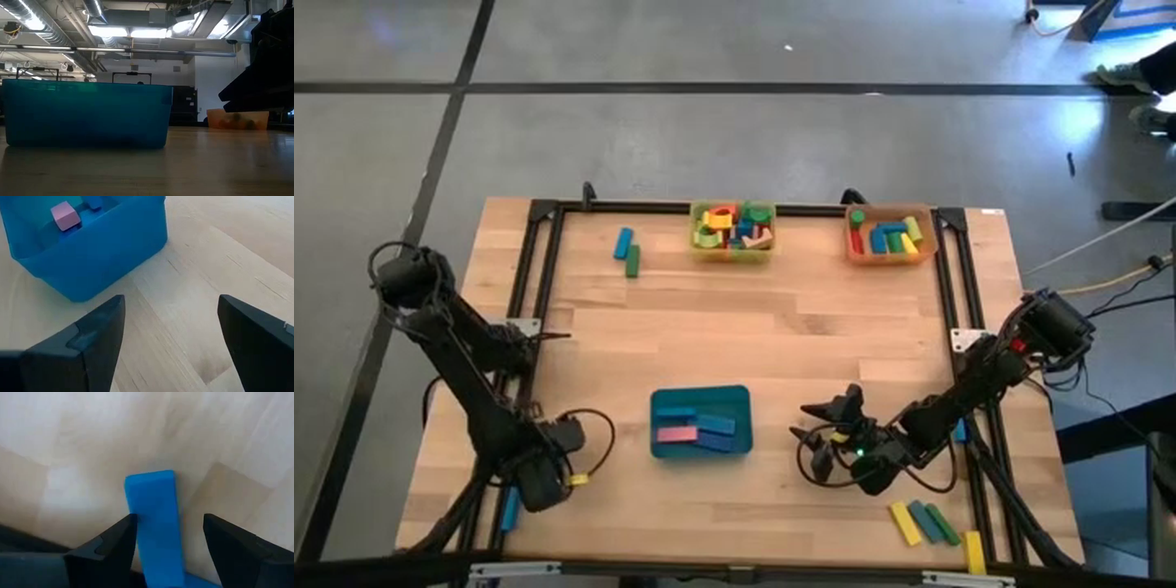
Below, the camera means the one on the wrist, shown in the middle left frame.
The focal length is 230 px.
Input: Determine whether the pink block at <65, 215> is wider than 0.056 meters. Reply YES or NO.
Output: NO
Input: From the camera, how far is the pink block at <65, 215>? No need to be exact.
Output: In this image, the depth of the pink block at <65, 215> is roughly 0.25 meters.
